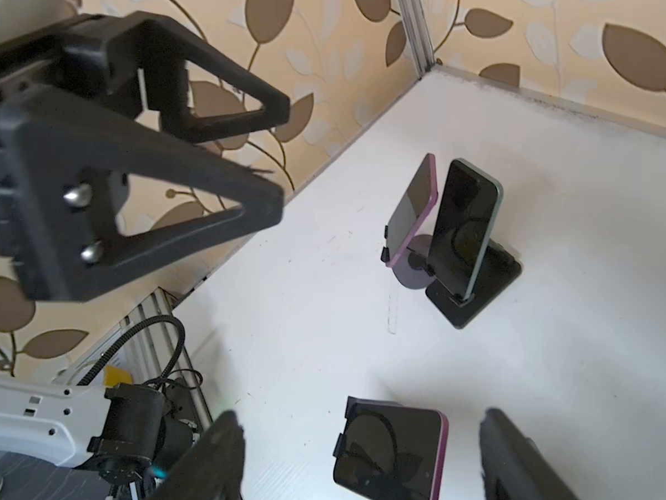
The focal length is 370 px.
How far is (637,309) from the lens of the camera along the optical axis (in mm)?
392

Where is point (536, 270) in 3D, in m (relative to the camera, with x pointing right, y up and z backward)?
(0.259, -0.023, -0.461)

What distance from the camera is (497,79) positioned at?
64.7cm

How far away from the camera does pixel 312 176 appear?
2.658 feet

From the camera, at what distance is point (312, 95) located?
72.1 centimetres

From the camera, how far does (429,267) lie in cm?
47.6

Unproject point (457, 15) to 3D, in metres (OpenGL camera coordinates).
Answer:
(0.220, 0.386, -0.617)

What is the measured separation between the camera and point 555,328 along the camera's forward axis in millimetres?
420

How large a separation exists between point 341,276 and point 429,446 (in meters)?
0.322

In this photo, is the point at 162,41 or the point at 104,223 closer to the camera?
the point at 104,223

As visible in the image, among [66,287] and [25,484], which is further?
[25,484]

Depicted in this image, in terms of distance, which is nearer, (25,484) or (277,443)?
(277,443)

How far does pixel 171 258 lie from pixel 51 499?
2.171ft

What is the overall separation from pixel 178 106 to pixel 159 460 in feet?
1.433

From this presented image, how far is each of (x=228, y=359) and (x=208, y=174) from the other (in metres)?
0.522

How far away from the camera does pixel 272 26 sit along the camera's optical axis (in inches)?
24.46

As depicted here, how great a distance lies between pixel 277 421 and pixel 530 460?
19.11 inches

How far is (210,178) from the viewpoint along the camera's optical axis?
129mm

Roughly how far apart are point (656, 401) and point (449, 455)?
0.672ft

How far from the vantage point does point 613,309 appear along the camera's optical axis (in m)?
0.403

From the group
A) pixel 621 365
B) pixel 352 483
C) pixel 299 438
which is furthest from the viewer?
pixel 299 438

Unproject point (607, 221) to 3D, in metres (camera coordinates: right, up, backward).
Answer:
(0.349, 0.034, -0.450)

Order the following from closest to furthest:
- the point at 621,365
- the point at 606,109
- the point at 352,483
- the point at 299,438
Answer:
the point at 352,483 → the point at 621,365 → the point at 299,438 → the point at 606,109
